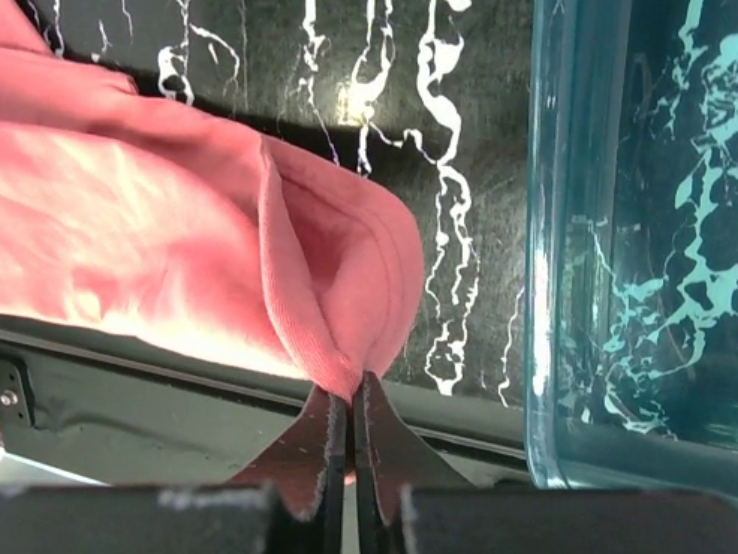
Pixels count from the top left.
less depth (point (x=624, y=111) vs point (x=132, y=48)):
point (x=624, y=111)
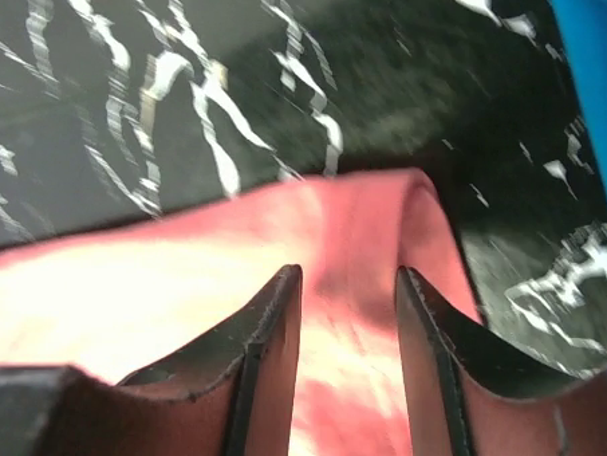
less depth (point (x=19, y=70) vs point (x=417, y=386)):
point (x=417, y=386)
